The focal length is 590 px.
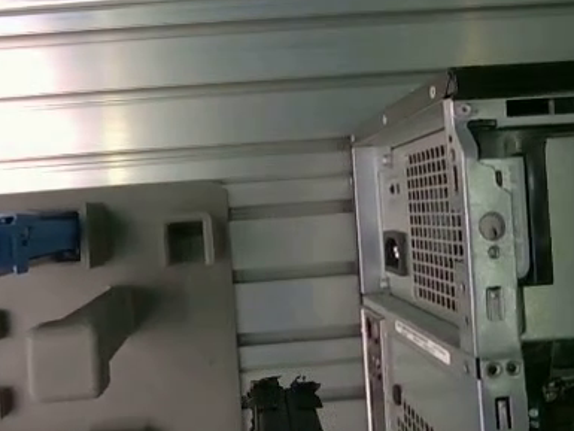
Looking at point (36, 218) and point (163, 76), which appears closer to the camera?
point (36, 218)

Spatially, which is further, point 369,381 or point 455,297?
point 369,381

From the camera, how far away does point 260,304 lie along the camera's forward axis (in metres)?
0.37

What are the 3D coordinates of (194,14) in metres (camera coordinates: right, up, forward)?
(-0.059, 0.128, 0.368)

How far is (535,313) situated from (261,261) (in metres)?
0.18

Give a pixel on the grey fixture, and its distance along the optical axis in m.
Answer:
(152,337), 0.361 m

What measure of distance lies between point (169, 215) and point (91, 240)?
47 mm

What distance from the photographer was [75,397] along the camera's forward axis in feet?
0.73

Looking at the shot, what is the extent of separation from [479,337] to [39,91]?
29.2 cm

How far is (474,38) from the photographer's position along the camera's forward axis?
0.39m

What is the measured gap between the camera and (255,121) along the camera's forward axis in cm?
37.2

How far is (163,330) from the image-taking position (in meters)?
0.36

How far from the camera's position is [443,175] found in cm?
26.5

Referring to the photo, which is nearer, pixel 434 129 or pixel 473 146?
pixel 473 146

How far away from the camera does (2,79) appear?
0.35 meters

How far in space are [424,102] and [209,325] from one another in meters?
0.20

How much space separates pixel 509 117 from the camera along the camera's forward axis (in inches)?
8.49

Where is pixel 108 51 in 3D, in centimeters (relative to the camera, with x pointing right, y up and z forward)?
(-11.3, 10.4, 36.2)
